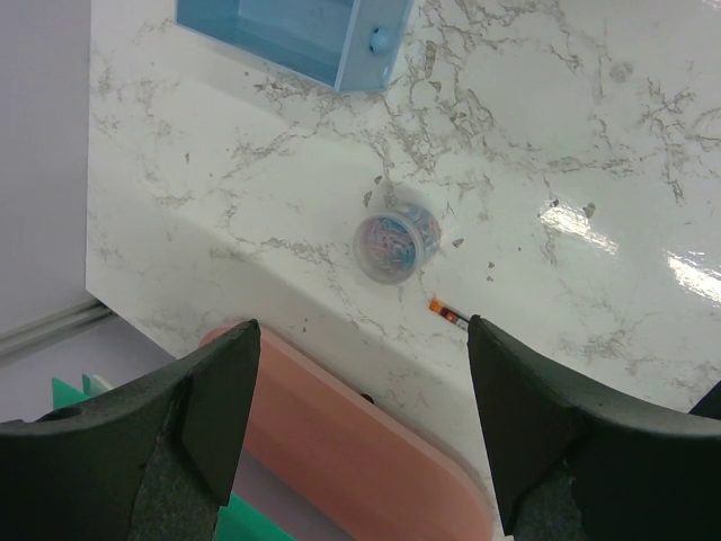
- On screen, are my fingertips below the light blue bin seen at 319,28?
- Yes.
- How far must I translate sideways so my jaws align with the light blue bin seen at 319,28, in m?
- Left: 0.04 m.
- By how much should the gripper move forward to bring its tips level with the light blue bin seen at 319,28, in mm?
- 316 mm.
